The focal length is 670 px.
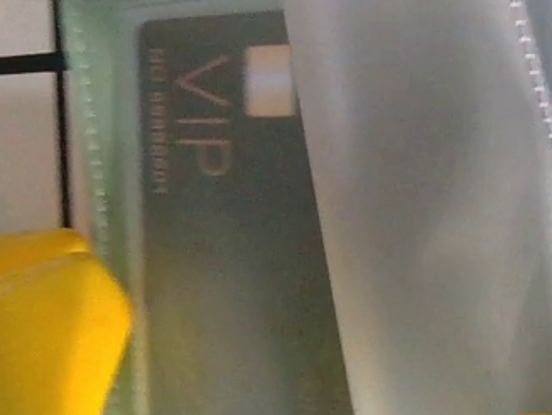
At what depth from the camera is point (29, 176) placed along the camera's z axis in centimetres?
15.3

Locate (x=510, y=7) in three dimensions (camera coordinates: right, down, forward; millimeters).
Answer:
(29, -25, 81)

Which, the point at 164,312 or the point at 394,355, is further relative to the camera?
the point at 164,312

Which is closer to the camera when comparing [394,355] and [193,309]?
[394,355]

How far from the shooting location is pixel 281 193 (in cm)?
10.5

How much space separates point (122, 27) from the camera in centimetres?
12.0

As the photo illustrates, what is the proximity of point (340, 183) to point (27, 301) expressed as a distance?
2.03 inches

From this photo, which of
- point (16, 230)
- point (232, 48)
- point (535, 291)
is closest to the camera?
point (535, 291)

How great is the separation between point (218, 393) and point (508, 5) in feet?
0.26

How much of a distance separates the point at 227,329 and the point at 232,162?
0.03m

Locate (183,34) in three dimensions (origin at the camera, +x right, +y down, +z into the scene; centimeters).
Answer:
(-1.5, -2.8, 11.2)

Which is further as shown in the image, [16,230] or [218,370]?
[16,230]

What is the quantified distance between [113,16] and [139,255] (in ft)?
0.14

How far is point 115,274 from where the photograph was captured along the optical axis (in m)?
0.13

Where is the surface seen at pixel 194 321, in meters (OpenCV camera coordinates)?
(-0.014, 0.020, 0.118)

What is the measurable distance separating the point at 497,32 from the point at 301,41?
2.9 centimetres

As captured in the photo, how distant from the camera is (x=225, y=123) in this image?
109mm

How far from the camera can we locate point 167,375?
0.404 ft

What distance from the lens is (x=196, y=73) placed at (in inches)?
4.38

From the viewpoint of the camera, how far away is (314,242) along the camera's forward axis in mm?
103

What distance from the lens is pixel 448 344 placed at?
0.290ft

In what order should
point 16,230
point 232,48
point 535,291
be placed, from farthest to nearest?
point 16,230
point 232,48
point 535,291
